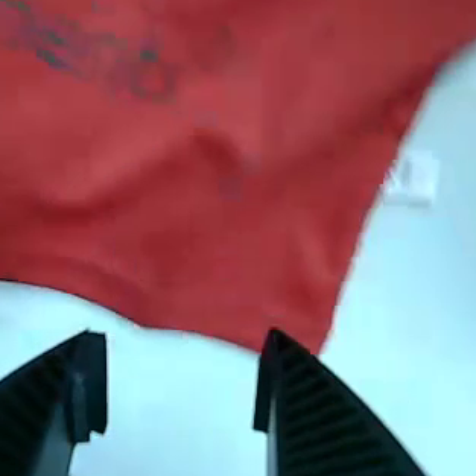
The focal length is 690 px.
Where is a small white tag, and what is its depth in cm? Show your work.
Location: (409, 175)
Endpoints: (408, 206), (413, 150)
Apparent size = sqrt((413 - 408)^2 + (206 - 150)^2) = 56 px
True size: about 1.8 cm
Distance = focal length * true size / apparent size = 690 * 1.8 / 56 = 22.2 cm
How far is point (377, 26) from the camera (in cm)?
20.2
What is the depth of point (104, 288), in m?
0.235
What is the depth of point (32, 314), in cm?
24.0
